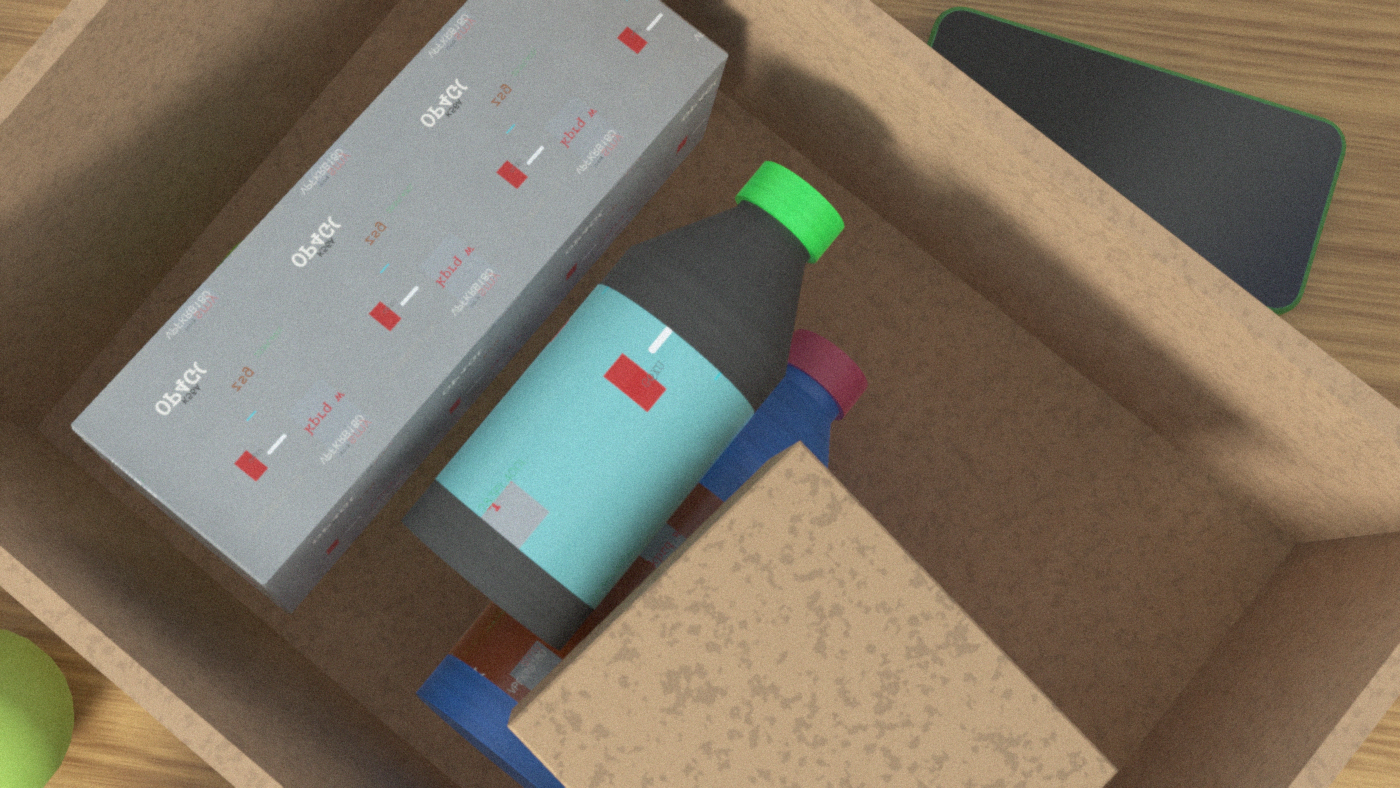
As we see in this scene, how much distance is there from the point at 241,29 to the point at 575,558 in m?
0.204

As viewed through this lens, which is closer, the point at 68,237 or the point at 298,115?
the point at 68,237

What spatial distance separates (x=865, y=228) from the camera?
0.646m

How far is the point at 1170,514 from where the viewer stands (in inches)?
24.89

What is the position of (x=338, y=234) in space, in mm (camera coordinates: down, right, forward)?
(-45, -101, 514)

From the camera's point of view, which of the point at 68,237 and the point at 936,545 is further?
the point at 936,545

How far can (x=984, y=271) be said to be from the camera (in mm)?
610

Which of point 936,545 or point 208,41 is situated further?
point 936,545

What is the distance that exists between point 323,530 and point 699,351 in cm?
11.5

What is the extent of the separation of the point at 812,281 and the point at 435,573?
166 mm

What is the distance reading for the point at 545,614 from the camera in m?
0.495

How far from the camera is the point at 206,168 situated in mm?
617

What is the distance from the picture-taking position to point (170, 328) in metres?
0.502

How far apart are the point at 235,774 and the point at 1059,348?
0.312 meters

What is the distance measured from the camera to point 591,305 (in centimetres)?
51.2

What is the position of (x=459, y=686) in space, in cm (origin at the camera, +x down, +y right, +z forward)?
(8.5, -7.0, 53.6)

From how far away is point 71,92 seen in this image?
50.5 cm
